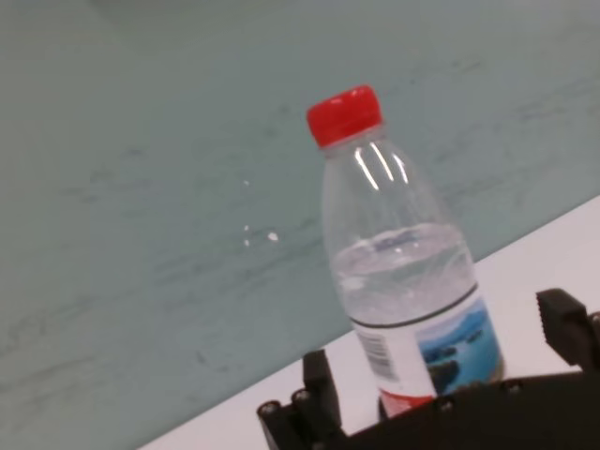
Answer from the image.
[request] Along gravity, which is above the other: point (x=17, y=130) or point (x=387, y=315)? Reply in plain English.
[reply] It's point (x=17, y=130).
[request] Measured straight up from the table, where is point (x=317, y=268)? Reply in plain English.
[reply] Its height is 7.4 centimeters.
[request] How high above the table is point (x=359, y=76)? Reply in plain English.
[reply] Its height is 23.6 centimeters.
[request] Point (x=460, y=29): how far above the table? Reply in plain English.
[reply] It's 24.6 centimeters up.
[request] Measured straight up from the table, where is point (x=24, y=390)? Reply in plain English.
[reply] It's 9.1 centimeters up.
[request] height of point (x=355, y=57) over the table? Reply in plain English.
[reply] It's 25.5 centimeters up.
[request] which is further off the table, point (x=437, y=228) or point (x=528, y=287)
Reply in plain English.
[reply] It's point (x=437, y=228).
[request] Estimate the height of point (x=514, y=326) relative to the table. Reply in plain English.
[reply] Its height is 0.0 centimeters.
